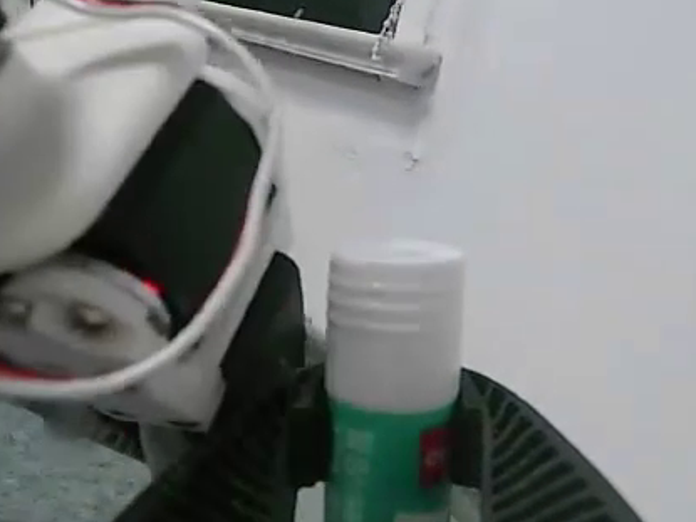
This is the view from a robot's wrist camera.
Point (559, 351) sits 50 cm from the camera.
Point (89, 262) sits 12 cm from the camera.
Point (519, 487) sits 10 cm from the camera.
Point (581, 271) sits 48 cm from the camera.
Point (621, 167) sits 46 cm from the camera.
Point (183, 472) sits 10 cm from the camera.
